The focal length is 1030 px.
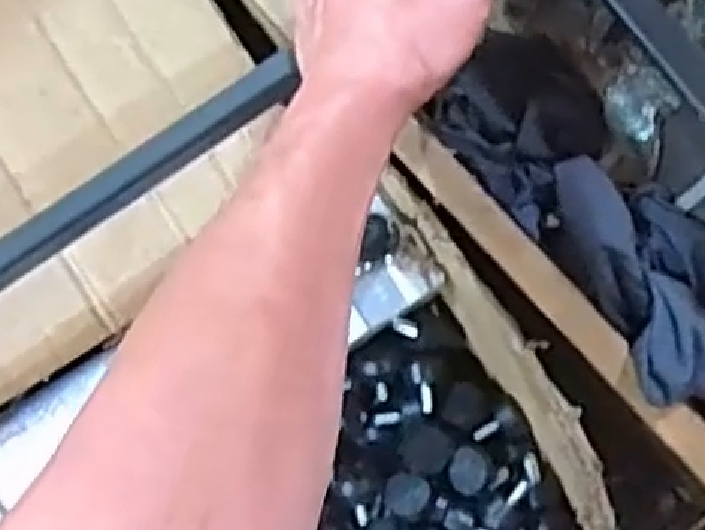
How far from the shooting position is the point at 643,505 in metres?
0.702

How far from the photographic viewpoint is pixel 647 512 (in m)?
0.702

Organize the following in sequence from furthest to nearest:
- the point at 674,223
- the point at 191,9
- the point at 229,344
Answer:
the point at 191,9
the point at 674,223
the point at 229,344

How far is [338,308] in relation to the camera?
0.412m

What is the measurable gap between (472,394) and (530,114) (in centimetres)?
18.7

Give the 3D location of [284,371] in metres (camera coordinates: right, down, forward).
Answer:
(-0.024, 0.037, 0.372)

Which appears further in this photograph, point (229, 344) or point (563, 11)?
point (563, 11)

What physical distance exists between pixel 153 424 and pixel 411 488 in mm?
330

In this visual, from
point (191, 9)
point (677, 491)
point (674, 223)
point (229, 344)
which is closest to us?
point (229, 344)

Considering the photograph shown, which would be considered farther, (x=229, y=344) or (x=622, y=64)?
(x=622, y=64)

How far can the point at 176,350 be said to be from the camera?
349 mm

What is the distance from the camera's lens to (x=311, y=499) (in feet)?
1.228

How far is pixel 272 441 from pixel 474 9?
0.221 m

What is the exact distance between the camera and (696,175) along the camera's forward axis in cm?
55.4

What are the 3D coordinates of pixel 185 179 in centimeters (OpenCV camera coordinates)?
(-10.2, -5.2, 62.7)

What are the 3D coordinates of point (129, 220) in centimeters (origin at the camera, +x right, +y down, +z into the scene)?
(-13.4, -2.7, 61.9)

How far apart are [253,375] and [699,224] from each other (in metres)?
0.295

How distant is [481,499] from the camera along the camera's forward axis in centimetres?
63.0

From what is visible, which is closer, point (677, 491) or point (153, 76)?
point (153, 76)

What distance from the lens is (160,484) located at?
1.052 feet

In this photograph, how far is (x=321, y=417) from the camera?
1.282ft

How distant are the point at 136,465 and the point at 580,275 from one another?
0.986ft

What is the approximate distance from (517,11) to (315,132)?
20.3 cm
